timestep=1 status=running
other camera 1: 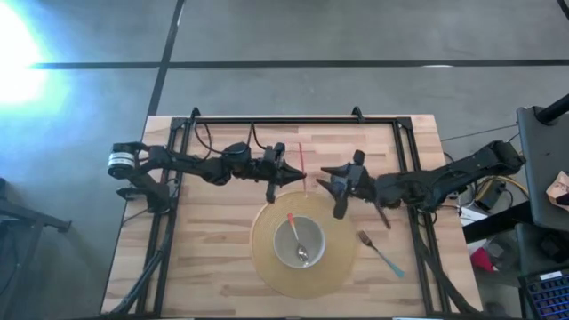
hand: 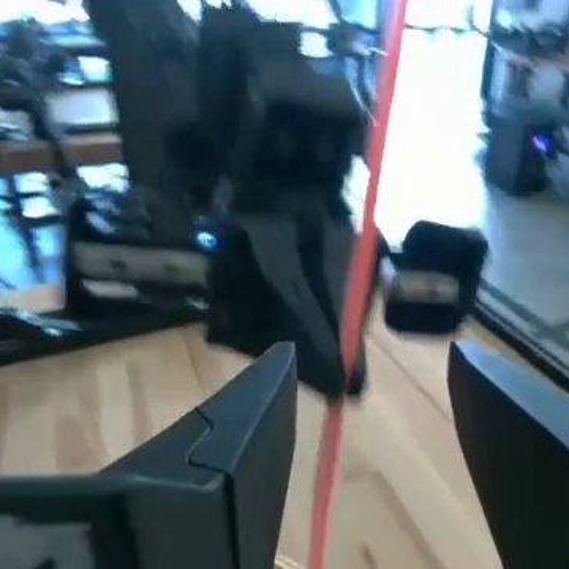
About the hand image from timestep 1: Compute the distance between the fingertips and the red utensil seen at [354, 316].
0.058 m
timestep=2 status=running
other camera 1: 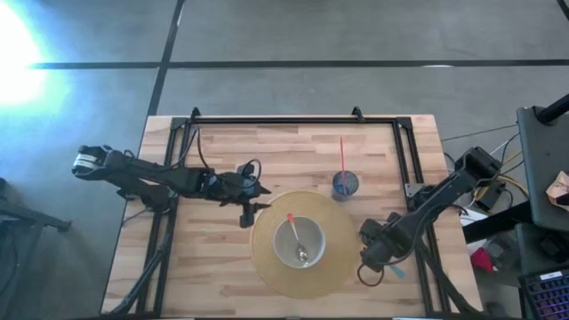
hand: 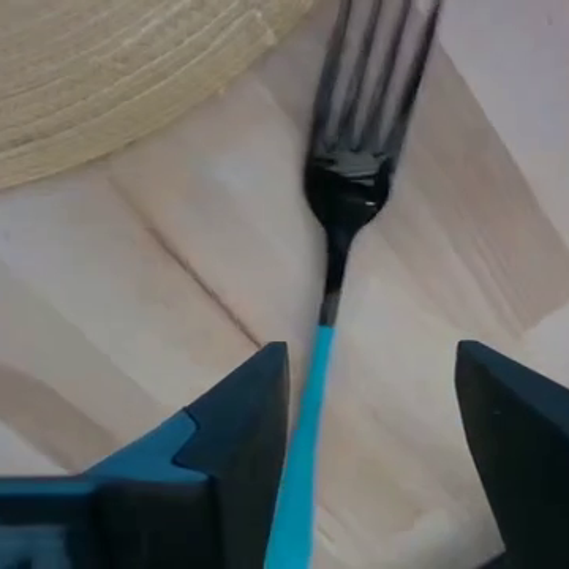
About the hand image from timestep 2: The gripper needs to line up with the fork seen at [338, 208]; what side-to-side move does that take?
0.010 m left
